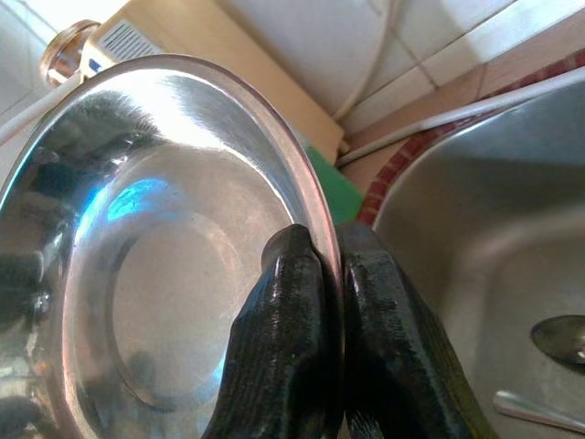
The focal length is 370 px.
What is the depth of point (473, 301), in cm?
37.0
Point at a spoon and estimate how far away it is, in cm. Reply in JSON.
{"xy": [559, 336], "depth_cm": 29.9}
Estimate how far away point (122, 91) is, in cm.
13.2
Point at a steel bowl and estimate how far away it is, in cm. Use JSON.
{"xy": [149, 191], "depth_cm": 16.1}
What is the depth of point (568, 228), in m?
0.336
